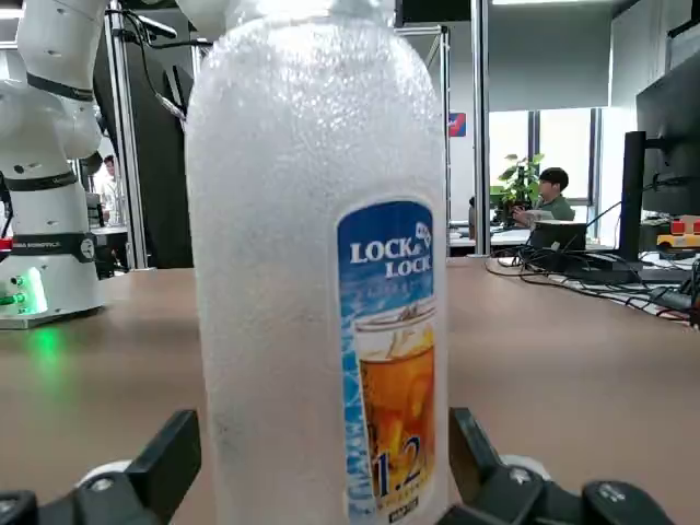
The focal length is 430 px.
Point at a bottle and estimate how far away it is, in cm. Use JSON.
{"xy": [317, 147], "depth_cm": 11.3}
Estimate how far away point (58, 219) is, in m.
0.695
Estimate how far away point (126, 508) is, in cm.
8.5
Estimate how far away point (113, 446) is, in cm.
32.1
